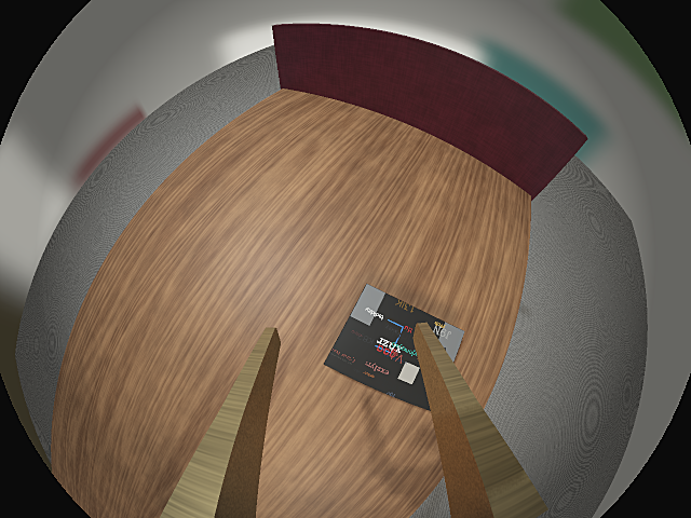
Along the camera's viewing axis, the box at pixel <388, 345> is 281 mm out.
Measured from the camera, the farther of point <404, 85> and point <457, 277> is point <404, 85>.
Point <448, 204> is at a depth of 424 mm.
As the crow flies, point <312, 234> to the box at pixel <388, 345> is 218 mm.
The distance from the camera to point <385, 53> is 377 mm.
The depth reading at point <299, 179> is 432 mm.
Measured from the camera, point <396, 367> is 270 mm away.
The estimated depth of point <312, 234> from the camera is 383 mm.
